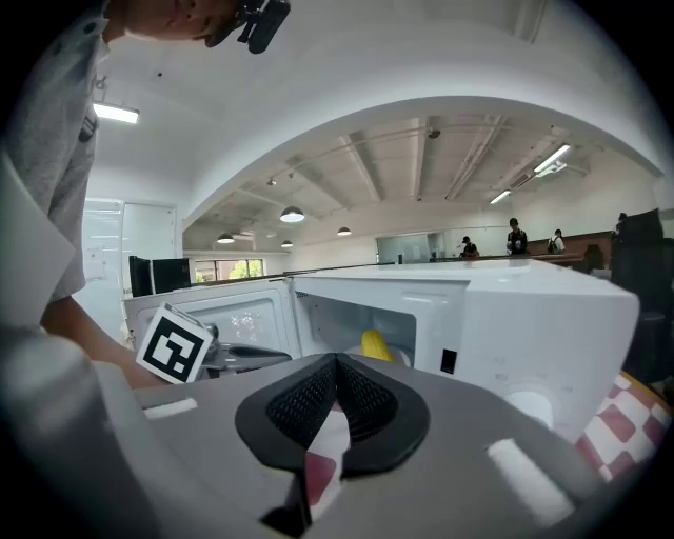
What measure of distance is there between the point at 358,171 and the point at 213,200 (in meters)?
3.392

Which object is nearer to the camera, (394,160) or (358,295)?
(358,295)

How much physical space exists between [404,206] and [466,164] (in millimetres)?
2330

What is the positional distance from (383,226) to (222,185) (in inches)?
185.88

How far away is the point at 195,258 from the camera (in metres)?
4.347

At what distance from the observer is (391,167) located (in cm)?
363.8

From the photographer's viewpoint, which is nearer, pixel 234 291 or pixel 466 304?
pixel 466 304

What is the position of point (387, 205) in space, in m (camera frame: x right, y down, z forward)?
(1.673, -2.331, 5.183)

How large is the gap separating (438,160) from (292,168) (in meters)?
3.502

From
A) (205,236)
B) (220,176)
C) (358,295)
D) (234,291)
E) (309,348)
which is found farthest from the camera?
(205,236)

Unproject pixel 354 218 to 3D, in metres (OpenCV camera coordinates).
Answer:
(0.553, -1.944, 5.517)

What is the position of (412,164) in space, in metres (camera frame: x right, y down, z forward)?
(1.884, -2.778, 3.427)

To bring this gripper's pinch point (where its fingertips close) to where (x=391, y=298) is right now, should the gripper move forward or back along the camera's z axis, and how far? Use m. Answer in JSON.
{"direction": "forward", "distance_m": 0.042}

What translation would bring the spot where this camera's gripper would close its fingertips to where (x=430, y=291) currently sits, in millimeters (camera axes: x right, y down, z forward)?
(79, -39, 9)

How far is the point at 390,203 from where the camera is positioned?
16.877 ft

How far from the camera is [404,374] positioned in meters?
0.075

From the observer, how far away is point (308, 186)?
3.952 m

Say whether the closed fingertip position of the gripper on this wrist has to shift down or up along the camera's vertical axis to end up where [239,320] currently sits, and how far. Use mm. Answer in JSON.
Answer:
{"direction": "down", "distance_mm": 45}

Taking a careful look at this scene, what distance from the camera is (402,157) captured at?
3.207 m

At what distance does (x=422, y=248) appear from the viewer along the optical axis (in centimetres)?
483.5

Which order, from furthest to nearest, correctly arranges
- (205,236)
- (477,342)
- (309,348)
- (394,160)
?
(205,236)
(394,160)
(309,348)
(477,342)

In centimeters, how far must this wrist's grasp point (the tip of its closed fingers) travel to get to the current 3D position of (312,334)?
28.9

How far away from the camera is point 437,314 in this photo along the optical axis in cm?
11.1

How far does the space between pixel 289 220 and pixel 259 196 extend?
1.447 meters

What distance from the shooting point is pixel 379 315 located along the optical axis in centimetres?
49.2

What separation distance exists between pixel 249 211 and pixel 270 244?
1398mm

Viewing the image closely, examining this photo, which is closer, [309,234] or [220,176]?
[220,176]
